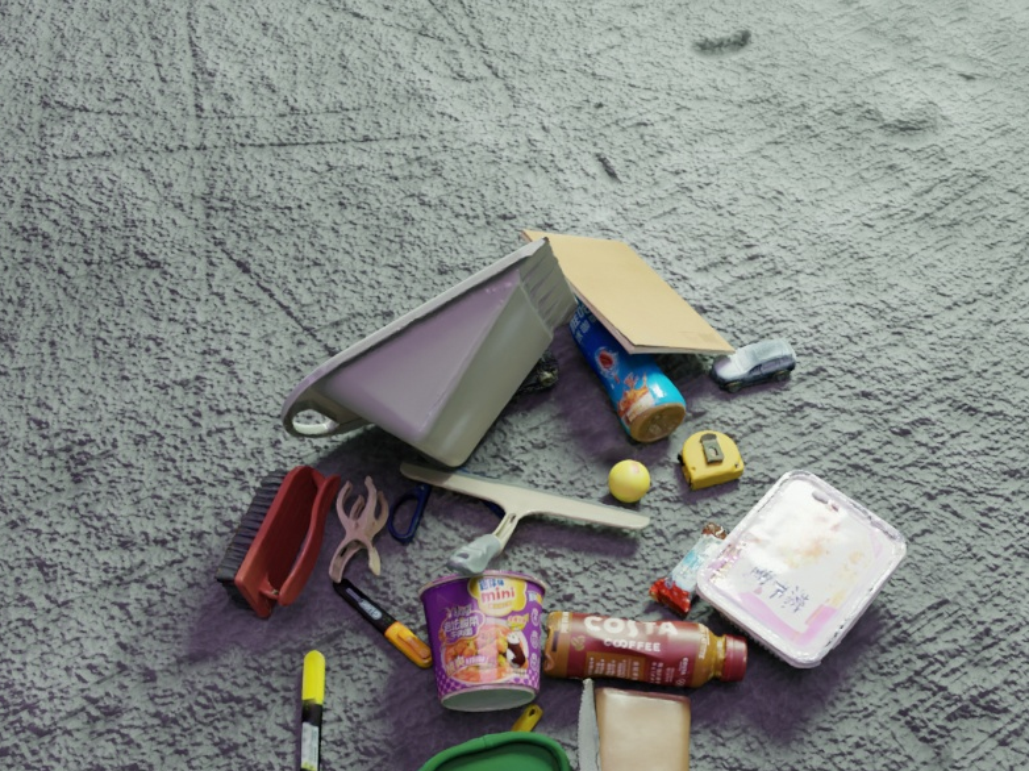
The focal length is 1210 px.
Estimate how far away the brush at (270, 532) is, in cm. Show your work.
Edges: (314, 469), (246, 607)
Actual size across the view ≈ 14.0 cm
Size in the image = √((314 - 246)² + (607 - 469)²) = 154 px
Distance from the camera = focal length × actual size / size in the image = 1210 × 14.0 / 154 = 110.0 cm
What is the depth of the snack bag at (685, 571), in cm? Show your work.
Edges: (711, 522), (668, 608)
Actual size across the view ≈ 9.0 cm
Size in the image = √((711 - 668)² + (608 - 522)²) = 96 px
Distance from the camera = focal length × actual size / size in the image = 1210 × 9.0 / 96 = 113.4 cm
